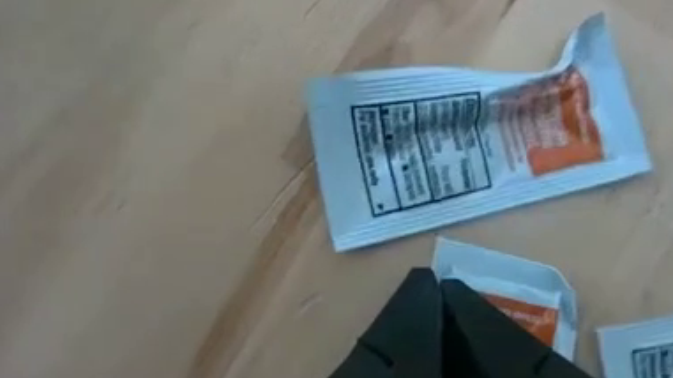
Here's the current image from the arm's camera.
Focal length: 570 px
Q: So how far away from us is the packet at column 514, row 287 in this picture?
A: 8.5 cm
Q: So how far away from us is pixel column 129, row 191 in this picture?
A: 9.0 cm
Q: So how far away from us is pixel column 552, row 62 in this picture?
A: 8.5 cm
Q: So how far away from us is pixel column 447, row 119 in this picture?
A: 8.6 cm
Q: So how far away from us is pixel column 128, row 255 in this picture?
A: 9.0 cm
Q: So how far away from us is pixel column 624, row 377 in this picture?
A: 8.3 cm
